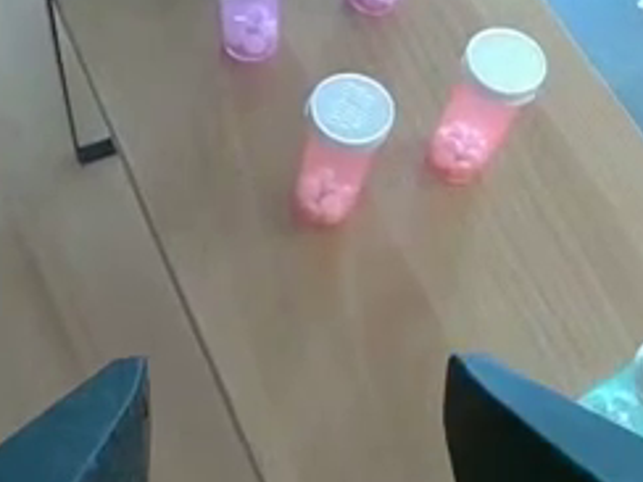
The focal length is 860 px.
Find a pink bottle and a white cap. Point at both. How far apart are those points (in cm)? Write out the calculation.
Pink bottle: at (504, 75), depth ≈ 27.7 cm
White cap: at (351, 106), depth ≈ 26.8 cm
Gap in the image plane ≈ 5.2 cm
Depth gap = 27.7 - 26.8 = 0.9 cm
Straight-line distance = √(gap in the image plane² + depth gap²) = √(5.2² + 0.9²) = 5.3 cm
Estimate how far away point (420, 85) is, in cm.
35.0
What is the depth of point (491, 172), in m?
0.333
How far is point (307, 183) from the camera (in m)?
0.301
